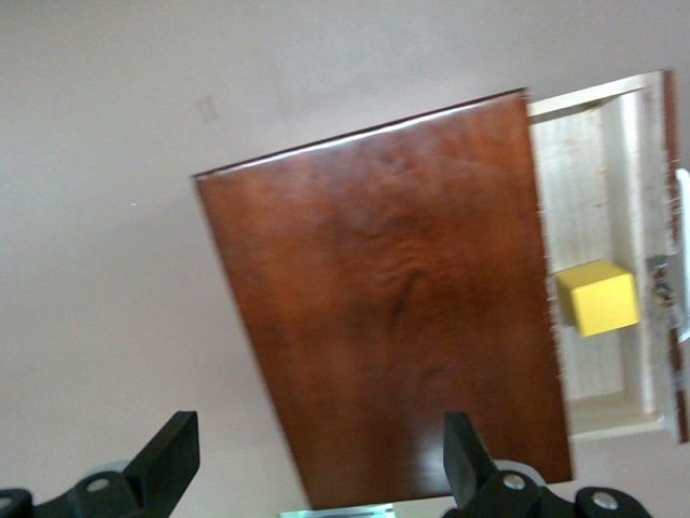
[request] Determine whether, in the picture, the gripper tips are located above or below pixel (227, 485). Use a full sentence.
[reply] The gripper tips appear above pixel (227, 485) in the picture.
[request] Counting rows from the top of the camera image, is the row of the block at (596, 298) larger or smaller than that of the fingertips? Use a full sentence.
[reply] The row number is smaller for the block at (596, 298).
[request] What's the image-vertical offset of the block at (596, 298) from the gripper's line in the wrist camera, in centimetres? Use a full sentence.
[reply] The TCP, moving up or down in the tool frame to center on the block at (596, 298), needs to go 1.4 cm up.
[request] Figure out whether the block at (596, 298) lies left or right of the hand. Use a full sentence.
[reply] The side of the gripper that the block at (596, 298) is on is the right.
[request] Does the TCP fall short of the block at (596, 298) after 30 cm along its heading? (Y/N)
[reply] N
